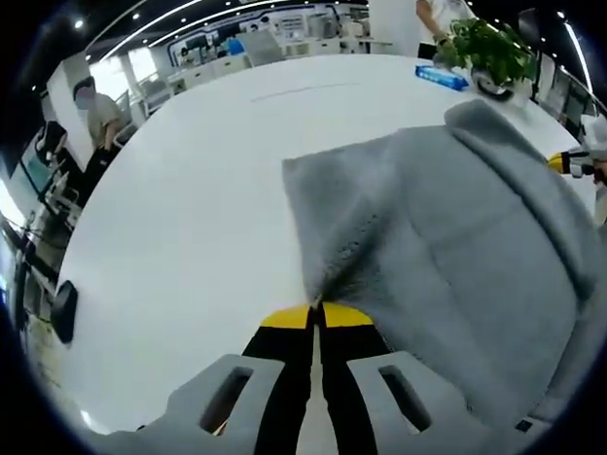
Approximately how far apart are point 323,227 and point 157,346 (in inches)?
6.79

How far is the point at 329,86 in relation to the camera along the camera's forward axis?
38.3 cm

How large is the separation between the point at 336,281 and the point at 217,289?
0.291 feet

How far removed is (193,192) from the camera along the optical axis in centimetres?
21.7

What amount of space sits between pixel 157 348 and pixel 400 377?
17.3 centimetres

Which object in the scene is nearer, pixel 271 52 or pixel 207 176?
pixel 207 176

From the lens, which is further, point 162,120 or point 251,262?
point 162,120

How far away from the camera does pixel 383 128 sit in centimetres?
24.1

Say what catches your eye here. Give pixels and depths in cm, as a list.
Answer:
- white table (177, 216): 19.8 cm
- grey towel (449, 235): 13.0 cm

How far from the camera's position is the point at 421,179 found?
6.54 inches

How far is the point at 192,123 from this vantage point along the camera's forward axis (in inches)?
14.80

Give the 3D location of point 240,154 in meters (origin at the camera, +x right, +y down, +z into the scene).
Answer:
(-0.082, -0.094, 0.248)

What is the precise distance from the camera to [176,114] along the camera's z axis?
0.490 metres

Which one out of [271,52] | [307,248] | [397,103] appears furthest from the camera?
[271,52]

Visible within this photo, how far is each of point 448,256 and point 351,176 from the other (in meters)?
0.109

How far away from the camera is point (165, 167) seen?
27.3 cm

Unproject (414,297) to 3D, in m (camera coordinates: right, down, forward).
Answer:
(0.070, 0.045, 0.113)

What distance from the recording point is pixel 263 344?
0.243 feet
